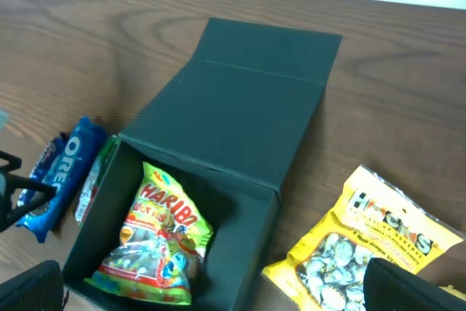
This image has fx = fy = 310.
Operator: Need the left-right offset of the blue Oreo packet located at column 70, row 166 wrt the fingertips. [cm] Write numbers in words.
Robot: Left by twenty centimetres.
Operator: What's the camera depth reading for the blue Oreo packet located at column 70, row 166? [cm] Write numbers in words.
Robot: Forty-four centimetres.
